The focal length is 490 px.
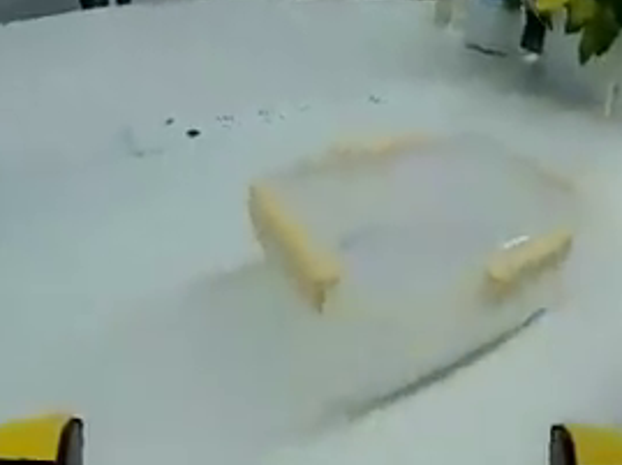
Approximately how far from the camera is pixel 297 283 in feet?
0.633

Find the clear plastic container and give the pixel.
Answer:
(412, 234)

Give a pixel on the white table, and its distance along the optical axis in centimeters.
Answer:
(8,230), 28.4 centimeters

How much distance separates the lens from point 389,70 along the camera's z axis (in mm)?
609

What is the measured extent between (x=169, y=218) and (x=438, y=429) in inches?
8.27

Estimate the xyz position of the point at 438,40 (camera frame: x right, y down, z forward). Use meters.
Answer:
(0.221, -0.332, 0.787)

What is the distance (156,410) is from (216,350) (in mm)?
45

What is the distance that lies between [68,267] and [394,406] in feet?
0.653

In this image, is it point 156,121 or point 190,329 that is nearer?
point 190,329

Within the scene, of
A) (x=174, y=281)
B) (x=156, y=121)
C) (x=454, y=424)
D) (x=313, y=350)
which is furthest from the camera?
(x=156, y=121)

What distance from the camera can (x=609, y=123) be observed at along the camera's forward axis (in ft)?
1.865

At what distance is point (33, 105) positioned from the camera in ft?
1.452

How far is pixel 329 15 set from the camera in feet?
2.838

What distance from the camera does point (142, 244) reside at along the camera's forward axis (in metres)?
0.291

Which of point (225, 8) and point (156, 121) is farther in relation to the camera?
point (225, 8)

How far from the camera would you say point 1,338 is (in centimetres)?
21.7

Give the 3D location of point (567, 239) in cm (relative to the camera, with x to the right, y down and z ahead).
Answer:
(12.1, 0.5, 20.9)

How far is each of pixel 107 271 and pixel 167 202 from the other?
0.077m

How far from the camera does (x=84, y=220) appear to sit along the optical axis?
0.991 ft
